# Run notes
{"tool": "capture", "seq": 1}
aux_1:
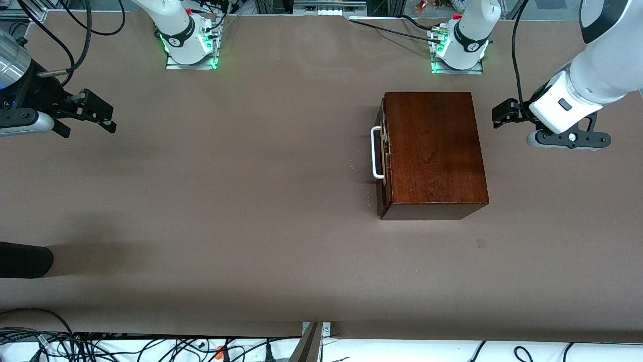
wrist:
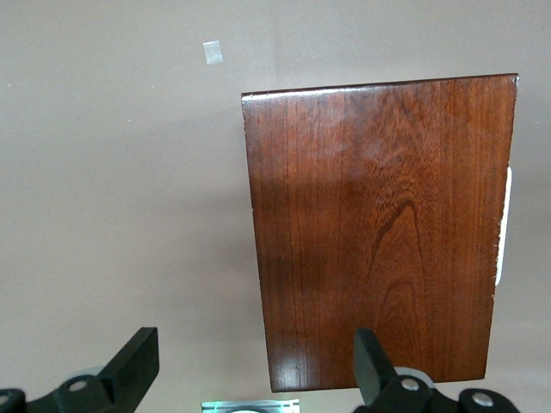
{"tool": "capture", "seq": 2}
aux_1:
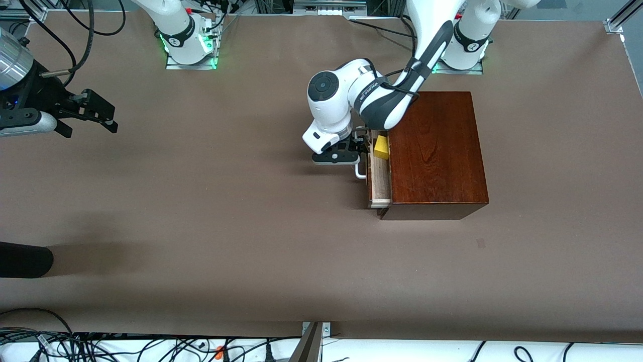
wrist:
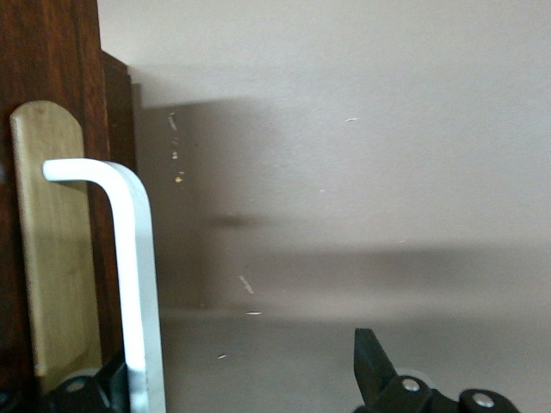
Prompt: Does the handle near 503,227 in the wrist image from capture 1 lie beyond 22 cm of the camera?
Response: yes

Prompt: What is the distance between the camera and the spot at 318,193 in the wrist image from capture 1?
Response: 33.1 cm.

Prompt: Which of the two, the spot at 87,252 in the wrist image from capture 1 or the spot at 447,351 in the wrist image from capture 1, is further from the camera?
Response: The spot at 87,252 in the wrist image from capture 1 is the farther one.

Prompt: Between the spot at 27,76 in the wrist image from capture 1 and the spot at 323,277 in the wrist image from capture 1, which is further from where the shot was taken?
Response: The spot at 27,76 in the wrist image from capture 1 is deeper.

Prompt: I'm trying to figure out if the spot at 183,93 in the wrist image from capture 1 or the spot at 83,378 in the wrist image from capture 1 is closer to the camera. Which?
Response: Going with the spot at 83,378 in the wrist image from capture 1.

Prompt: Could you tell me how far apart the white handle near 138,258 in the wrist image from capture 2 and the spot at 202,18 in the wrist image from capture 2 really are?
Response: About 21.4 cm, straight-line.

